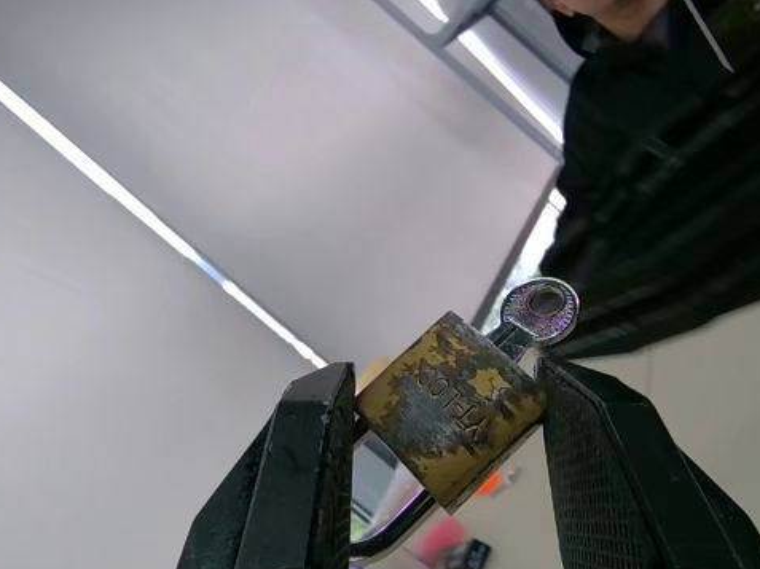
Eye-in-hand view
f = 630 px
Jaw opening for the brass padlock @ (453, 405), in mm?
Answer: Roughly 24 millimeters.
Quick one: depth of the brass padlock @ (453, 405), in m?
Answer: Estimated at 0.102 meters.
